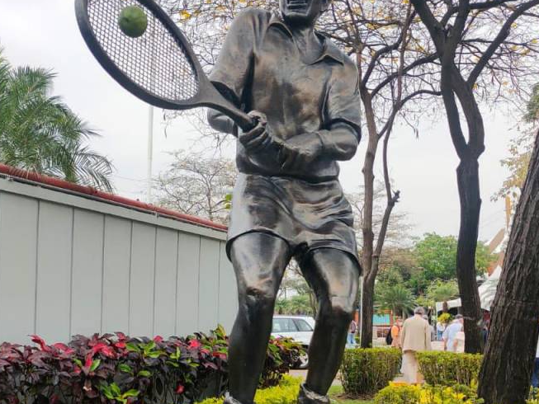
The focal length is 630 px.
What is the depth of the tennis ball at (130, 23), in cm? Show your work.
Edge pixels: (133, 5), (133, 38)
Physical span: about 11.4 cm
Span in the image = 38 - 5 = 33 px
Depth = focal length * physical span / span in the image = 630 * 11.4 / 33 = 217.6 cm
